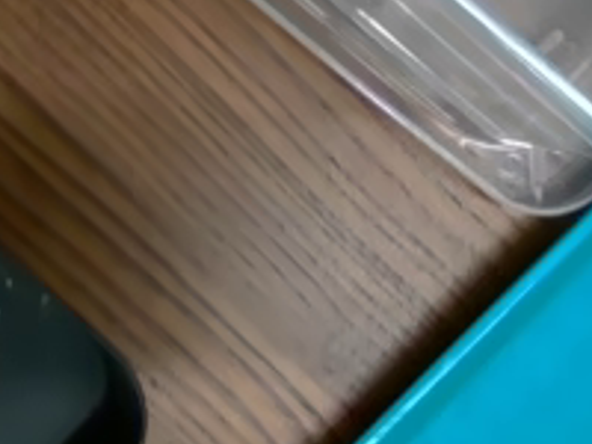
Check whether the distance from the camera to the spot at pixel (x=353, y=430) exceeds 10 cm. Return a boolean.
true

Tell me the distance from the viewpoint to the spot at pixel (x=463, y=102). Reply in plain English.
28.7 cm, roughly.

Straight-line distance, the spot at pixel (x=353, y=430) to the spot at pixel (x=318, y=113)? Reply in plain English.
Approximately 9.6 cm.

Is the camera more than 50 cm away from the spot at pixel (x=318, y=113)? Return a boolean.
false

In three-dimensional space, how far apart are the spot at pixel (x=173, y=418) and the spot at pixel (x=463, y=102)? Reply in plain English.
About 12.5 cm.

